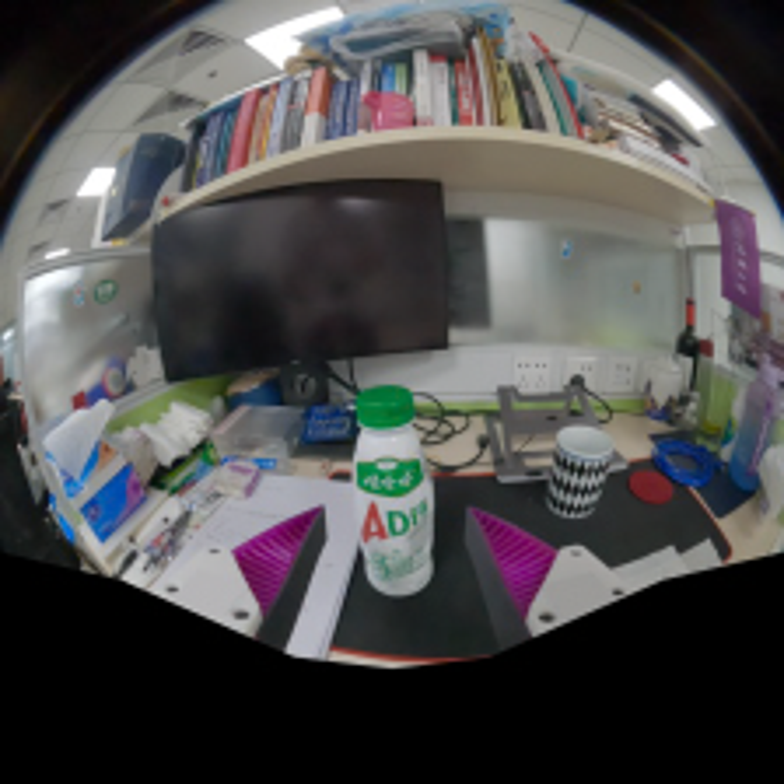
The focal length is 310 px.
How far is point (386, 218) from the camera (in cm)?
46.4
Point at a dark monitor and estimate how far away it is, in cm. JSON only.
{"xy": [309, 281], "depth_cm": 48.1}
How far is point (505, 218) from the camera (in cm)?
51.1
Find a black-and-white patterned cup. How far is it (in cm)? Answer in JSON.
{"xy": [582, 477], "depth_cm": 28.9}
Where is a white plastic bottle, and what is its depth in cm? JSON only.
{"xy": [390, 516], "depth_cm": 20.4}
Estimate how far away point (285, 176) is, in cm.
37.5
